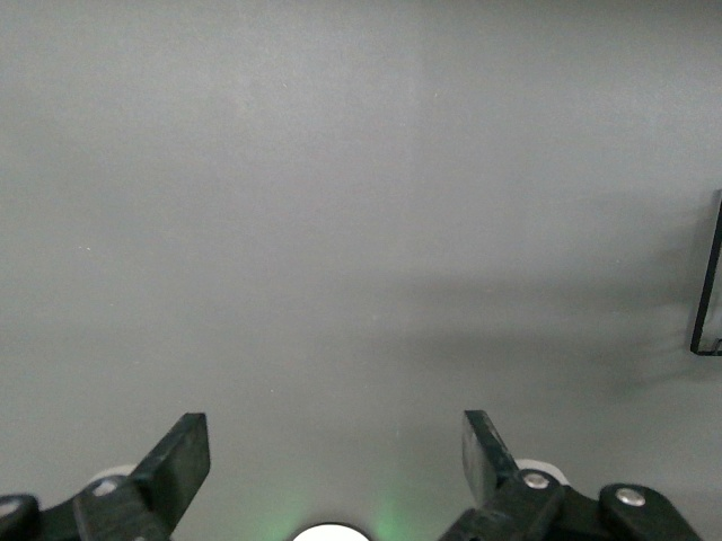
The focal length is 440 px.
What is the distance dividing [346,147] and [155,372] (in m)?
0.414

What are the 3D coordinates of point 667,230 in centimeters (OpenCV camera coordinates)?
(39.3, -5.8, 56.2)

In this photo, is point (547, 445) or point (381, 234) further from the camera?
point (547, 445)

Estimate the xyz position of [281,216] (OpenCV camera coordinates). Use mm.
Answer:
(-107, -75, 562)

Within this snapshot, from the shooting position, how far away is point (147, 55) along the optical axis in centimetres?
51.5

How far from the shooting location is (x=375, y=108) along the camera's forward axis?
1.730 ft

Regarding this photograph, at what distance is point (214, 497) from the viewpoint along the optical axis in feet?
2.209

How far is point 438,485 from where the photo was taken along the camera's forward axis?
2.165 ft

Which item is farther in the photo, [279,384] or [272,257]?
[279,384]

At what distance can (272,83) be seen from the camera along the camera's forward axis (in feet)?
1.712

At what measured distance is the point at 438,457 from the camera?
2.125 ft

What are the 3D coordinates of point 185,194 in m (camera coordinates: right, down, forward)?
(-0.229, -0.104, 0.556)

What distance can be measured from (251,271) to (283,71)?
0.825ft

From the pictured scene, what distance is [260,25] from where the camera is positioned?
1.658 ft

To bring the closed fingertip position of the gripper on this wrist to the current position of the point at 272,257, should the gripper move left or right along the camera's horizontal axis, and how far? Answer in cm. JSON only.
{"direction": "left", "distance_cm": 11.1}

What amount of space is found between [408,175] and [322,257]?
15.3cm

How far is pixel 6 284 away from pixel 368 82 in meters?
0.553

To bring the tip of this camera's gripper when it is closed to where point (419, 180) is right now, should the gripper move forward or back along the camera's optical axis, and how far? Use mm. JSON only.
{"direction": "forward", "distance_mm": 384}

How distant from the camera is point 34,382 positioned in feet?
2.054

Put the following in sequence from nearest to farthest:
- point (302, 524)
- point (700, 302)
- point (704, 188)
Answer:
1. point (704, 188)
2. point (700, 302)
3. point (302, 524)

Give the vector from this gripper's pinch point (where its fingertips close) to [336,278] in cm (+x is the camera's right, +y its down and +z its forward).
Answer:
(-2.7, -5.7, 41.8)

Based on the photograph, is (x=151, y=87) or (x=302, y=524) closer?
(x=151, y=87)

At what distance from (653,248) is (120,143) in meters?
0.697

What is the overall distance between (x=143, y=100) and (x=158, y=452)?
527 millimetres

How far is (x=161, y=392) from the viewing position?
62.9 centimetres

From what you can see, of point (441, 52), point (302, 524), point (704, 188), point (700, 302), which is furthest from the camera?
point (302, 524)

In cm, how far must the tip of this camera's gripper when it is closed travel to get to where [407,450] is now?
52.5
